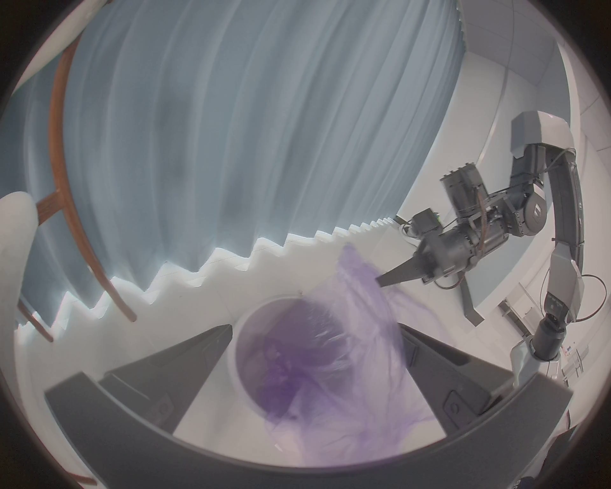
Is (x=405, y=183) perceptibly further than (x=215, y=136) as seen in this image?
Yes

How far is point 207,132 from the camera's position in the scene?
1.022ft

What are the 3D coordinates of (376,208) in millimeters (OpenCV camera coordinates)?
(614, -316, 1332)

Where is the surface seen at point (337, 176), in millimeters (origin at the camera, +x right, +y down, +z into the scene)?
(158, -330, 758)

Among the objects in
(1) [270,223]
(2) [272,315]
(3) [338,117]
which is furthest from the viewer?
(1) [270,223]

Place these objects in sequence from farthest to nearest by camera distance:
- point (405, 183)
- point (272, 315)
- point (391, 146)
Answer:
1. point (405, 183)
2. point (391, 146)
3. point (272, 315)

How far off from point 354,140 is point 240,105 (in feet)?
1.72

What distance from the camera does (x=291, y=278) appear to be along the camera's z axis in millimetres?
692

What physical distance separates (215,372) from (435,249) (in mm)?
523

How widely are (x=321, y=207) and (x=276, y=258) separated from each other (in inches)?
13.36

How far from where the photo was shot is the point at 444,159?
4.709ft

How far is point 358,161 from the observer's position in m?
0.78

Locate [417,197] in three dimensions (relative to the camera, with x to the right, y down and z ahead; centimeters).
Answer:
(137.5, -57.8, 174.8)

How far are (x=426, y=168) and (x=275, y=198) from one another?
195.1 cm

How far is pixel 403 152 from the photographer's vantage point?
1.03 m

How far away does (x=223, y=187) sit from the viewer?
48.5cm

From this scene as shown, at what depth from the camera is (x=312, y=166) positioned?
1.964 feet

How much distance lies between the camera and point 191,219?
0.39m

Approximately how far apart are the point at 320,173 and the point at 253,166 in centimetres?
32.4

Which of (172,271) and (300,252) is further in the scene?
(300,252)

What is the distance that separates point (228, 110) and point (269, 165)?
7.60 inches

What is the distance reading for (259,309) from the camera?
0.27 m
